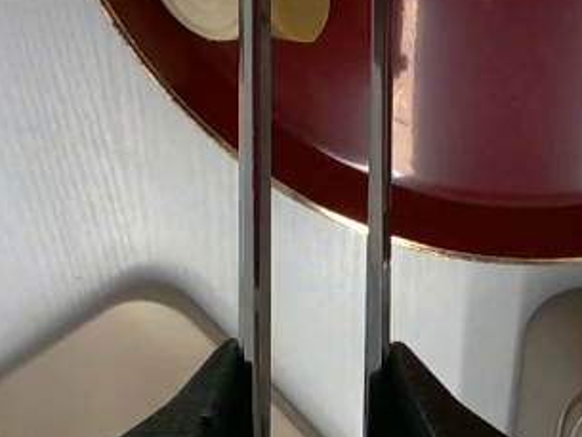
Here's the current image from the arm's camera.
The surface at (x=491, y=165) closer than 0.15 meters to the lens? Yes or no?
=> No.
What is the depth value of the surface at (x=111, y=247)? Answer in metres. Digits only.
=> 0.283
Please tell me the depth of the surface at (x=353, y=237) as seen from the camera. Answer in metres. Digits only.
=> 0.276
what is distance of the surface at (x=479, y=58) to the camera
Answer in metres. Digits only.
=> 0.240
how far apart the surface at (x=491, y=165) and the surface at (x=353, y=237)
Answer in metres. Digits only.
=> 0.056
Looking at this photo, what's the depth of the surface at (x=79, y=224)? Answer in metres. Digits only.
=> 0.280
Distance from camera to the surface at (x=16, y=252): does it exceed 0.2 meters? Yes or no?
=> Yes.
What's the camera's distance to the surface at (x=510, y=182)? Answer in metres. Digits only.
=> 0.257
